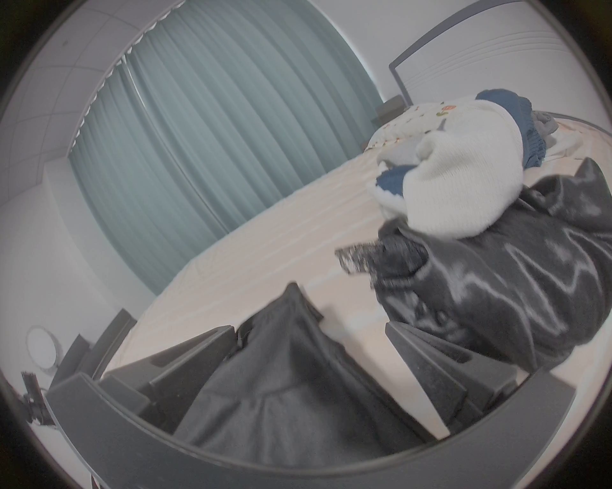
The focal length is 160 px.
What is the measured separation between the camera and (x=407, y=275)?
3.70 inches

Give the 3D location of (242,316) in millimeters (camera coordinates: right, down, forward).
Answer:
(-91, 103, 218)

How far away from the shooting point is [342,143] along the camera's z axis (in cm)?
116.7

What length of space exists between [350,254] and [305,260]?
15.4 cm

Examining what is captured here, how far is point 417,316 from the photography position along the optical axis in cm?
8.3

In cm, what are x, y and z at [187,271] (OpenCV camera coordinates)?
(-71.6, 16.3, 86.3)

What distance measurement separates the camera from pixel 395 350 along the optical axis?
0.303 ft

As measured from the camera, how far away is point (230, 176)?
1.213 m

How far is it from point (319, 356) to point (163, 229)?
1950 mm

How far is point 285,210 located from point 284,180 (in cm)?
70.7

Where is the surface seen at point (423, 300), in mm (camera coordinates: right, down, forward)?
(68, 32, 81)

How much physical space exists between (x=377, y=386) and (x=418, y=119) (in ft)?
2.397

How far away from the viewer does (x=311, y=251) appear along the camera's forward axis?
0.269m

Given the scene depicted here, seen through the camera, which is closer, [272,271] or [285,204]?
[272,271]

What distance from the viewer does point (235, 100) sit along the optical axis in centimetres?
94.0

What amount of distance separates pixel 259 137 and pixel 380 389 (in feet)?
4.645

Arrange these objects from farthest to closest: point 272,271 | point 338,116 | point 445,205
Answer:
point 338,116 → point 272,271 → point 445,205

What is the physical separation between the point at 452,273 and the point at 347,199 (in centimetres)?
33.5

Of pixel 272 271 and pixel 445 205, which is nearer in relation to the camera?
pixel 445 205

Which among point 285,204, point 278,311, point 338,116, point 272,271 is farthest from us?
point 338,116

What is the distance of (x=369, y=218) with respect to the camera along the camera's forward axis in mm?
252

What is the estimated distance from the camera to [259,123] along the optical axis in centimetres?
104.2

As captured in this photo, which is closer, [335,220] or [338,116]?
[335,220]
